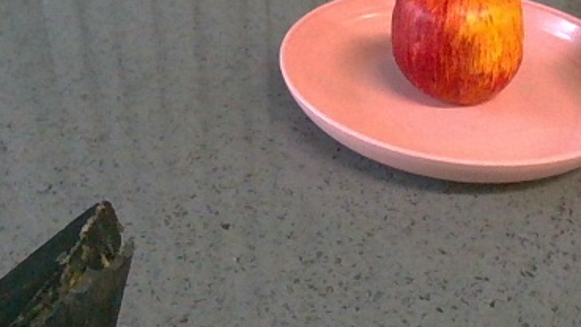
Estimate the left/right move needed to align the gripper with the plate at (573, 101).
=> 132 mm right, approximately.
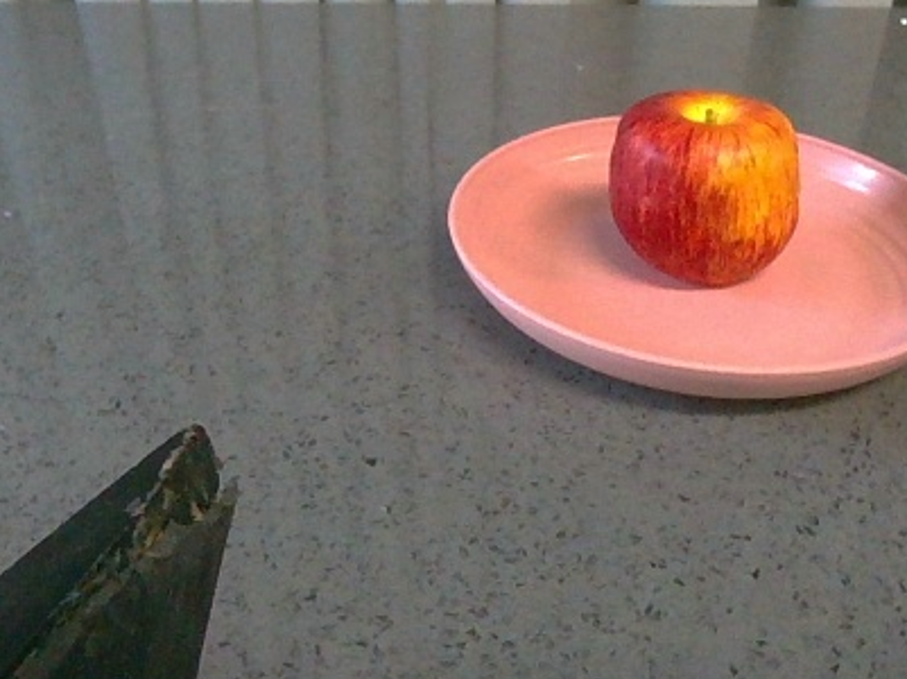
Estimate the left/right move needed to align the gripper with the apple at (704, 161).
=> 60 mm right, approximately.
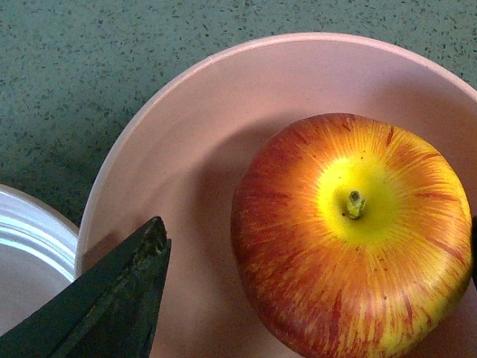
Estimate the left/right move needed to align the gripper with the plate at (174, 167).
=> 46 mm left, approximately.
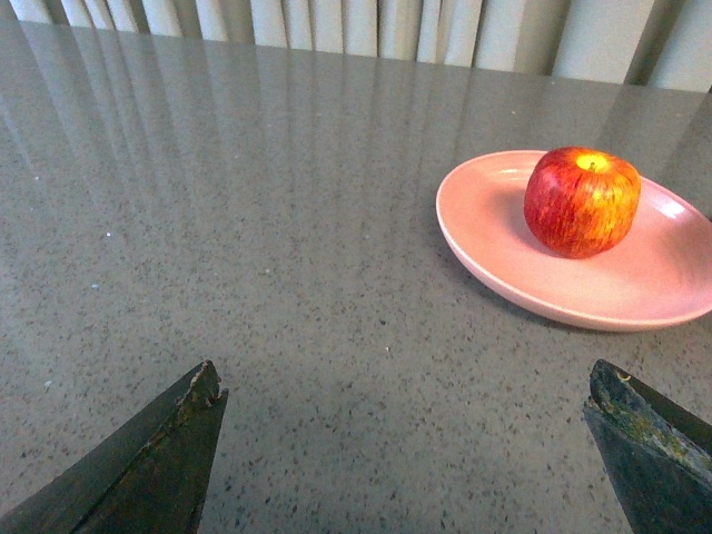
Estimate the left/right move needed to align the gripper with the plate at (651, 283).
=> 189 mm right, approximately.
